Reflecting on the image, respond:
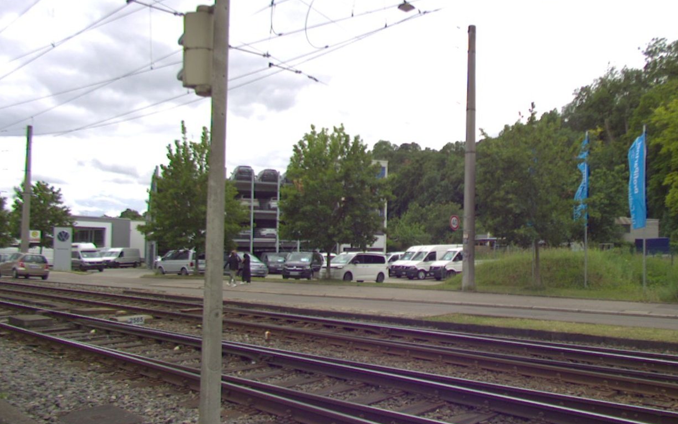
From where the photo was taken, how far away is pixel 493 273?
27099 millimetres

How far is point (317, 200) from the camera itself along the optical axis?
28622mm

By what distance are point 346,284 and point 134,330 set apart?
19.8 metres

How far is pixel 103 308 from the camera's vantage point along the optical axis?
1581 cm

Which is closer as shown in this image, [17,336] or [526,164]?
[17,336]

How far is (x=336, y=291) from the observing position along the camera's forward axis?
84.2 ft

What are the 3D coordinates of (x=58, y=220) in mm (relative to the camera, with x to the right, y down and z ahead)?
(-24904, 873, 53327)

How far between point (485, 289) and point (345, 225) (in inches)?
310

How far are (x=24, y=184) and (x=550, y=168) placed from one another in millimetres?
41232

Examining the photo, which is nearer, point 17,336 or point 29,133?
point 17,336

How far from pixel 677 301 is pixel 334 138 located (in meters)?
19.7

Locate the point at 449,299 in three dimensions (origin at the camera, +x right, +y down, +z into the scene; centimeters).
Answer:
(423, 323, 2053)

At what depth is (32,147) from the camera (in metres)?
46.8

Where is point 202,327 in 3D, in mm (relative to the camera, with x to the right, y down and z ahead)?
(-2858, 2399, 12143)

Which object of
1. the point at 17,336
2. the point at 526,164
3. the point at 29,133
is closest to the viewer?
the point at 17,336

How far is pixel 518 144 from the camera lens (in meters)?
23.3

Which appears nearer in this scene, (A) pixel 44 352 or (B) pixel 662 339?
(B) pixel 662 339

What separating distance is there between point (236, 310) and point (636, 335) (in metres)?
10.2

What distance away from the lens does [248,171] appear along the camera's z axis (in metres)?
54.7

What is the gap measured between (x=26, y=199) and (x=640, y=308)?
44974mm

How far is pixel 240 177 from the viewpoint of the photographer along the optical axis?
54778mm

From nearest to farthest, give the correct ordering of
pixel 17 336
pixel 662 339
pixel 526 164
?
pixel 662 339 → pixel 17 336 → pixel 526 164

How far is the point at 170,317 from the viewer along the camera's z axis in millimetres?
13225
